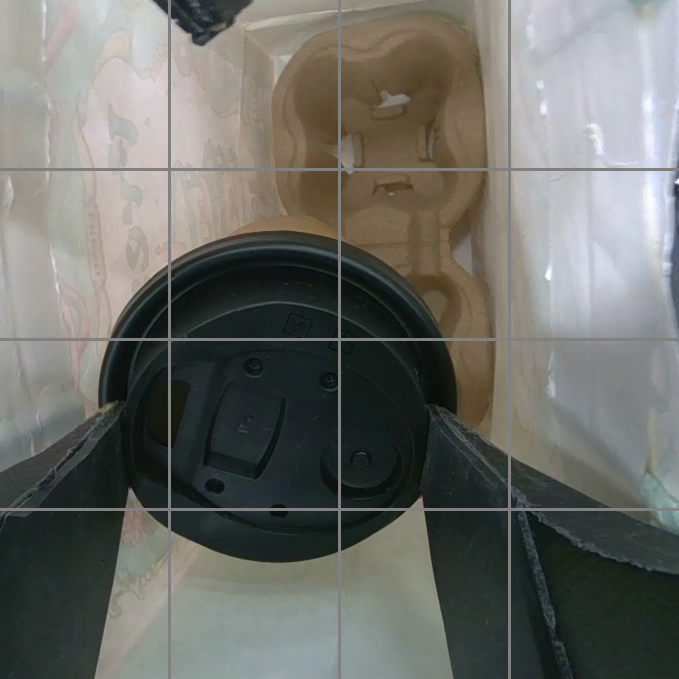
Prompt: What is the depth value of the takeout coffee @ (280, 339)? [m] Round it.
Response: 0.13

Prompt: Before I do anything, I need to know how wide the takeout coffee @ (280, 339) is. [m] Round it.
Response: 0.08

